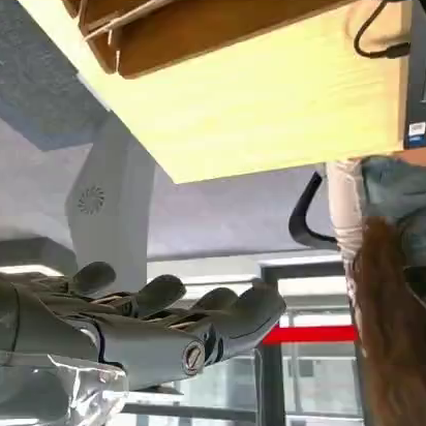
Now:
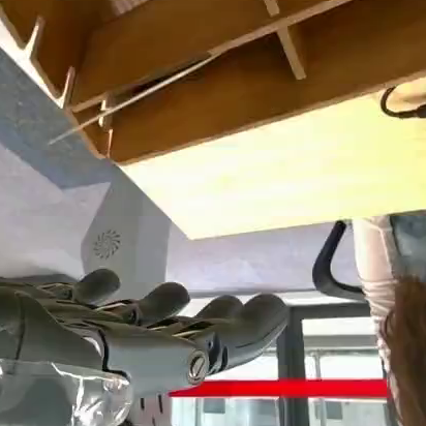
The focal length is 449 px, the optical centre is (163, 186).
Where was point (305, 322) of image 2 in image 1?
[281, 281]
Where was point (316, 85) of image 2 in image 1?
[300, 1]
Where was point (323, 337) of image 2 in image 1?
[298, 297]
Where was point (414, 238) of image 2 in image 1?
[382, 187]
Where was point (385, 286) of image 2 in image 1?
[355, 232]
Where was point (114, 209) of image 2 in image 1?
[97, 167]
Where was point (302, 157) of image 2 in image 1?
[282, 99]
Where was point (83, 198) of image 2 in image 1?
[65, 158]
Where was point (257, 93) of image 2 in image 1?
[248, 11]
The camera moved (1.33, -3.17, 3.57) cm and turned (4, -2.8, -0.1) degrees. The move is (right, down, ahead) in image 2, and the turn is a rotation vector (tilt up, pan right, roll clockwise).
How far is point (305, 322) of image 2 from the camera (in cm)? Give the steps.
Match in image 1: (281, 281)
Lens distortion: small
Without the rotation = (281, 281) rotated by (-4, 2.8, 0.1) degrees = (307, 316)
Shift in y = 316 - 322 = -6 px, too small to triangulate
Depth ≈ 350.5 cm
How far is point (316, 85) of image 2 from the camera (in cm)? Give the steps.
Match in image 1: (300, 1)
Lens distortion: small
Without the rotation = (300, 1) rotated by (-4, 2.8, 0.1) degrees = (321, 34)
Shift in y = 34 - 85 = -51 px
Pixels from centre = 34 - 186 = -152 px
Depth = (focal length · move down - pixels from centre · move ahead) / shift = (449 · (-3.17) - (-152) · 3.57) / (-51) = (-1423.33 - (-542.64)) / (-51) = -880.69 / (-51) = 17.3 cm
